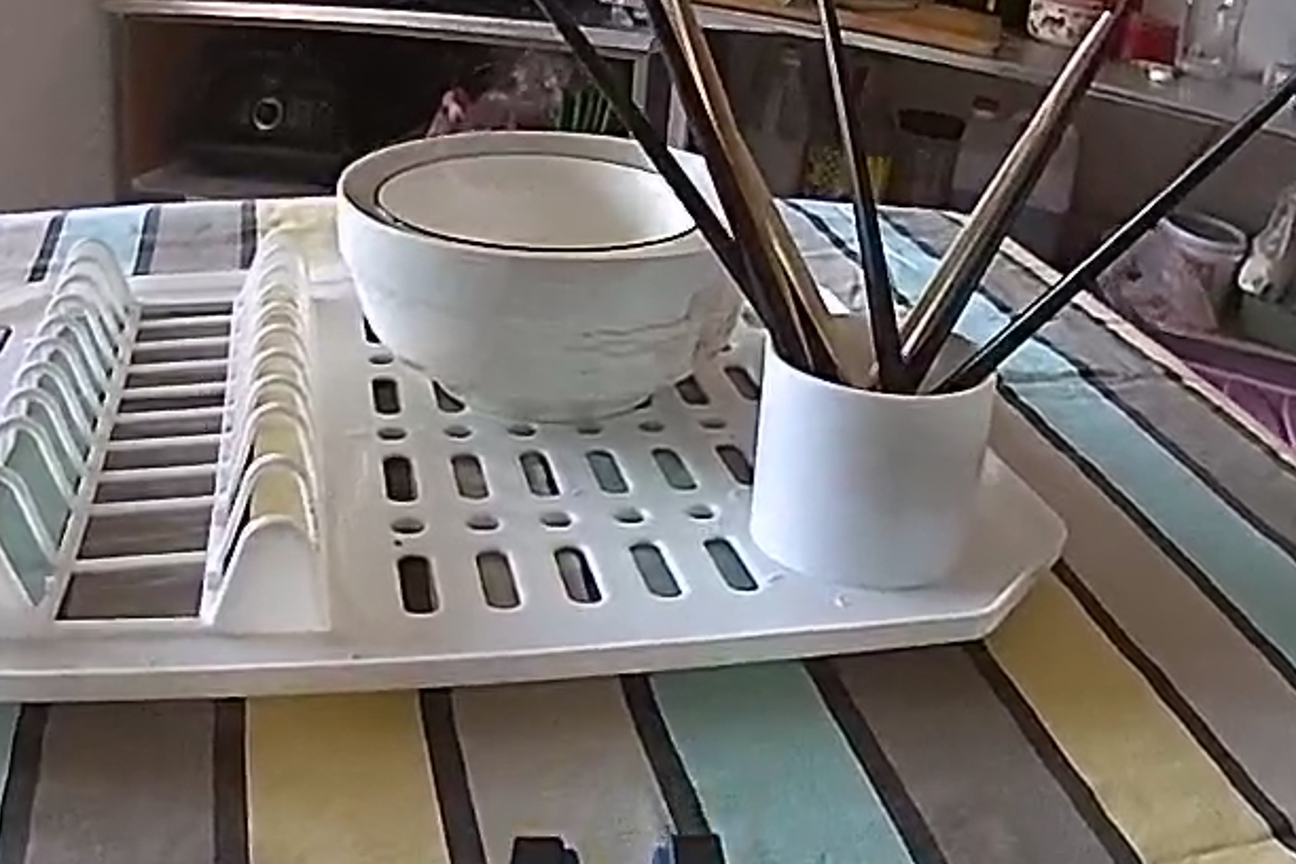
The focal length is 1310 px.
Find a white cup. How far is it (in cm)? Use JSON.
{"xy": [860, 483], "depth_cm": 35.3}
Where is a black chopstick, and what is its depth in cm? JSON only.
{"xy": [884, 369], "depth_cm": 36.7}
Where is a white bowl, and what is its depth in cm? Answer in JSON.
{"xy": [532, 274], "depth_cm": 39.0}
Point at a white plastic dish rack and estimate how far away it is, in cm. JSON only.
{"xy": [96, 483], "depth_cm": 39.3}
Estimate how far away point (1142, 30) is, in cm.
148.3
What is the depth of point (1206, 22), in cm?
145.7
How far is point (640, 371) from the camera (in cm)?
42.9
